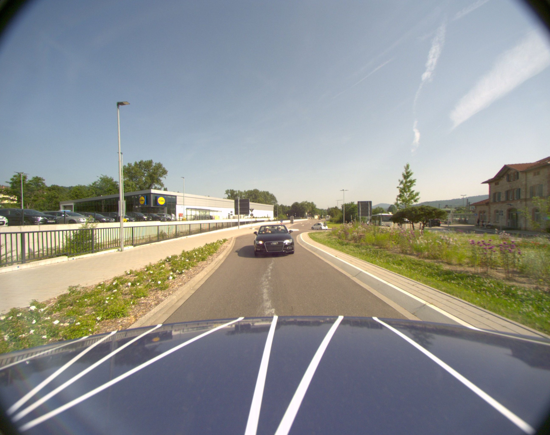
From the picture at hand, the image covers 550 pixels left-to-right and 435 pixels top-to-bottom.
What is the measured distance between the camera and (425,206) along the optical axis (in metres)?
12.0

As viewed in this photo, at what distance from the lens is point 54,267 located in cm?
762

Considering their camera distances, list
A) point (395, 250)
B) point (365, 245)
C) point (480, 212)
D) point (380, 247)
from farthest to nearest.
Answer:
point (480, 212), point (365, 245), point (380, 247), point (395, 250)

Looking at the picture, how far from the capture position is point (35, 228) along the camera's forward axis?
1376 cm

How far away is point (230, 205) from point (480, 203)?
64.5 meters

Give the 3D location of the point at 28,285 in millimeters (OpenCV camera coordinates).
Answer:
(-7019, 1866, 5487)

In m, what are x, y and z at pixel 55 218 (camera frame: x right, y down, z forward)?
(-17.21, -0.07, 15.09)

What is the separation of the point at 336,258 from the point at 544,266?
4.96 metres

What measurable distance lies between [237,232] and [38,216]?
57.9 feet

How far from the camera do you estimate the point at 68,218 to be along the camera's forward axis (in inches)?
694

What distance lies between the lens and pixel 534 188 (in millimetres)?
26670

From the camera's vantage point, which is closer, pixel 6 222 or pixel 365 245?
pixel 365 245

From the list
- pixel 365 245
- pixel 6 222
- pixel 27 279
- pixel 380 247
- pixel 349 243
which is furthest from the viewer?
pixel 6 222

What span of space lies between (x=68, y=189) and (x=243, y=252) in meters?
94.0

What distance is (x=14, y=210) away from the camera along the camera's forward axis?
15.1 meters

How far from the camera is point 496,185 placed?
113 feet

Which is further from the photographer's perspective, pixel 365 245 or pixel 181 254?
pixel 365 245

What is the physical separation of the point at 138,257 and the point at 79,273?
2.78 meters

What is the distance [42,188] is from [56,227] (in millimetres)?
74044

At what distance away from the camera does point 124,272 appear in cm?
696

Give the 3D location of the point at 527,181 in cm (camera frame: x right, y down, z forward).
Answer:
(3594, -546, 2760)

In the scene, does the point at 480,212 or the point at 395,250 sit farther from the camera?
the point at 480,212

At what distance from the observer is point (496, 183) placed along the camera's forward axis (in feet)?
113
